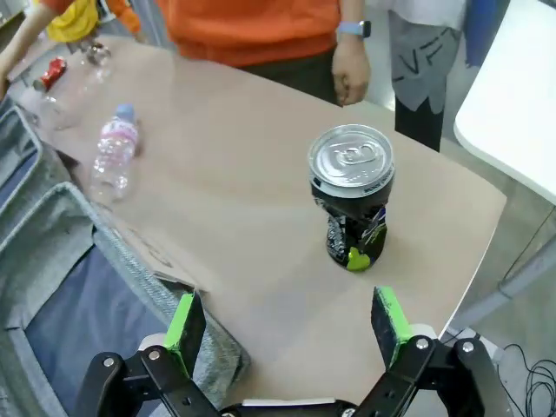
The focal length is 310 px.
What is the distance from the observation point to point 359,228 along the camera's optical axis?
0.228 metres

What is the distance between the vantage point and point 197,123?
443 millimetres

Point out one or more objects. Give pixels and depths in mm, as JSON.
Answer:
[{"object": "black can", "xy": [351, 195], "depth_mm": 185}]

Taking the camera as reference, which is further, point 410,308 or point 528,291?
point 528,291

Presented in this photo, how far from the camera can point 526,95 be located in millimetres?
402

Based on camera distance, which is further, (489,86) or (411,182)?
(489,86)

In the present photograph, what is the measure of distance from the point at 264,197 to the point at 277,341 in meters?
0.159

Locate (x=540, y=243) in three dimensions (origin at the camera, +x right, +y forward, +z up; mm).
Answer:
(1232, 1110, -139)

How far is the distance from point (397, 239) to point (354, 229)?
90 millimetres

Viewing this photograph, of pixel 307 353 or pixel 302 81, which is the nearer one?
pixel 307 353

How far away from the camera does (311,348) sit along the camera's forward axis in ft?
0.838

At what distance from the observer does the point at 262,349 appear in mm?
260

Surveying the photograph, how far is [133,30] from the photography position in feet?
7.881

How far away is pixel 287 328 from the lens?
268 millimetres

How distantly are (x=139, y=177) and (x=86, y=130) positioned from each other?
22.4cm

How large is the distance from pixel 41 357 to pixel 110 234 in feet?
0.665

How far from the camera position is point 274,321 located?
274mm

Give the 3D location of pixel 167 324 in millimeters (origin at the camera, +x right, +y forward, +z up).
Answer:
(-106, 272, -105)
